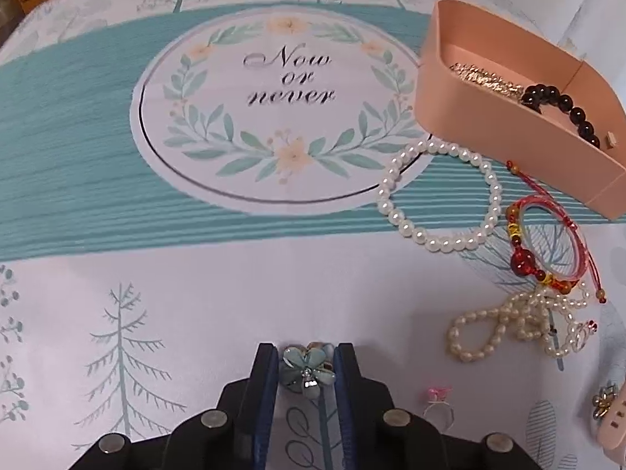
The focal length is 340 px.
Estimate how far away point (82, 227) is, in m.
0.153
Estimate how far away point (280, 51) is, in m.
0.209
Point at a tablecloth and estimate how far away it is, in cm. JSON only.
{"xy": [93, 254], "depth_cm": 14.8}
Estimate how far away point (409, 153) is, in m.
0.175
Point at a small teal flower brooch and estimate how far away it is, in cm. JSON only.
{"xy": [307, 371], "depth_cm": 13.5}
